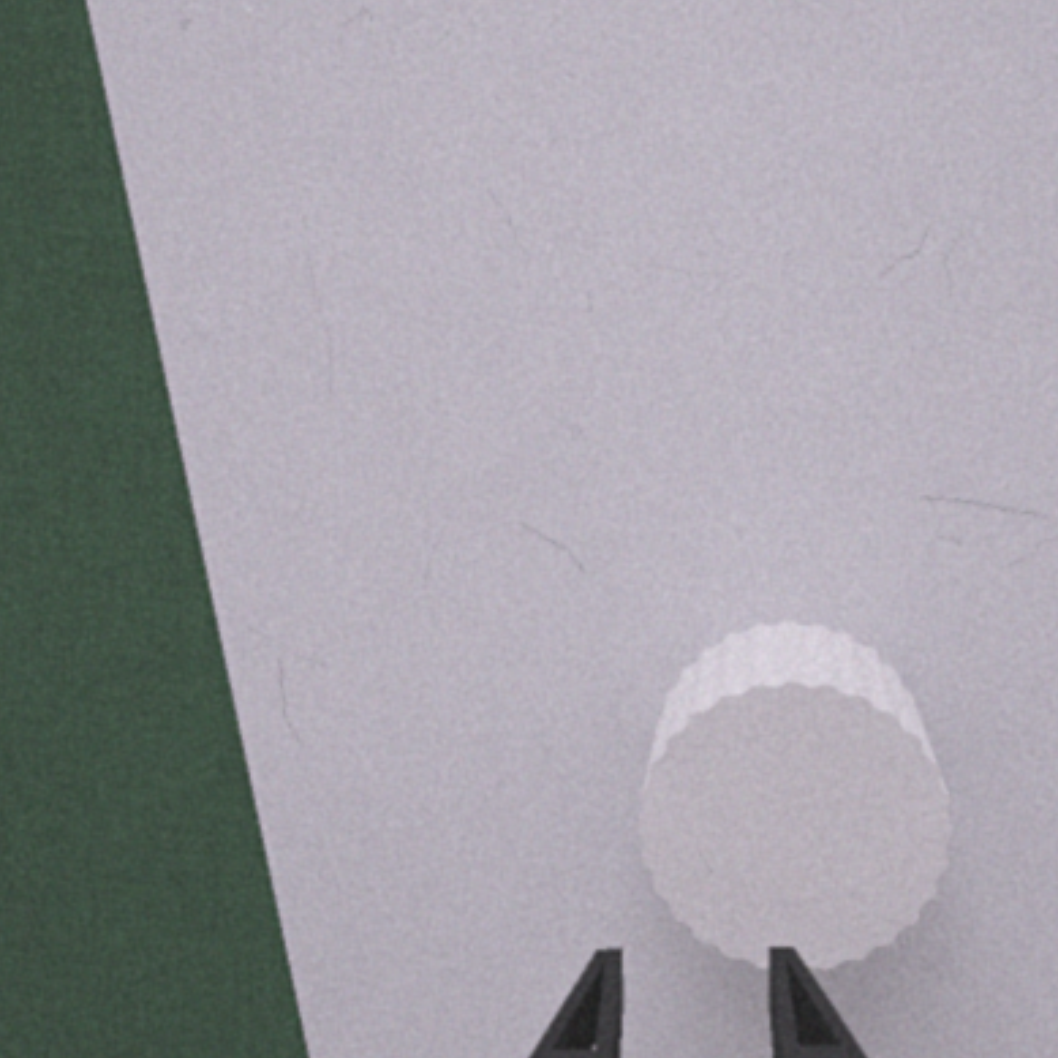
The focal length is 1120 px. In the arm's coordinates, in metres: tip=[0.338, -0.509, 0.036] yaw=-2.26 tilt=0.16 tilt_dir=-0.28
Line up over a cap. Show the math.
Cap: pixel (792, 798)
Going straight down, the gripper lands at: (706, 857)
Offset right in the picture ≈ 0.014 m
Offset up in the picture ≈ 0.010 m
Picture right, in the arm's axes = (cos(yaw), sin(yaw)) = (cos(-2.26), sin(-2.26)) = (-0.636, -0.772)
Picture up, in the arm's axes = (-sin(yaw), cos(yaw)) = (0.772, -0.636)
Move = offset right × picture right + offset up × picture up = 0.014 × (-0.636, -0.772) + 0.010 × (0.772, -0.636) = (-0.001, -0.017) m
New position = tip + move = (0.338, -0.509) + (-0.001, -0.017) = (0.337, -0.526) m
Length of the move = √((-0.001)² + (-0.017)²) = 0.017 m
Lined up before the move (within 0.02 m)? 0.017 < 0.02, so yes
